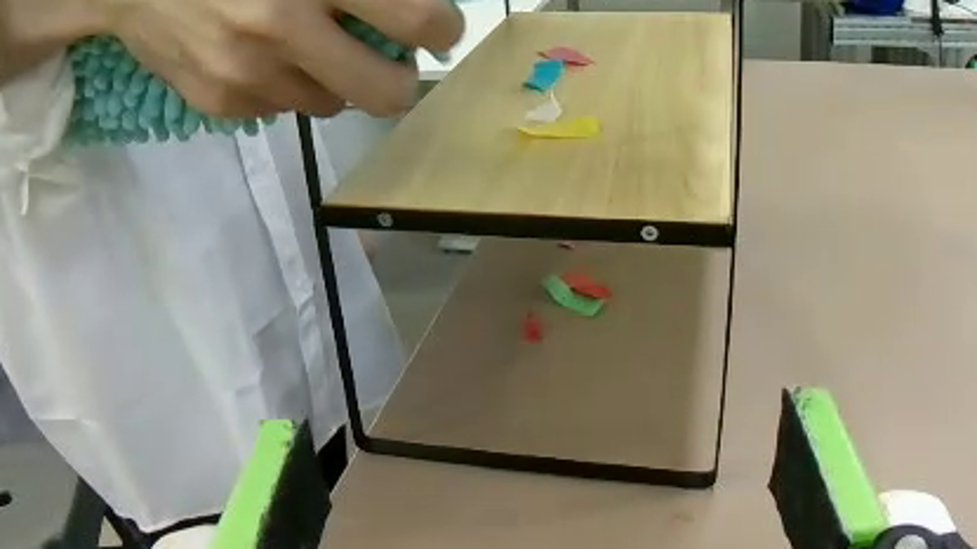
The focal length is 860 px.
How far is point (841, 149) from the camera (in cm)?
82.0
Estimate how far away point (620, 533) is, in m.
0.41
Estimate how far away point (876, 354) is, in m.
0.52
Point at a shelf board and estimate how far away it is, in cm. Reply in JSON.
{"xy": [617, 389], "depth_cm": 51.5}
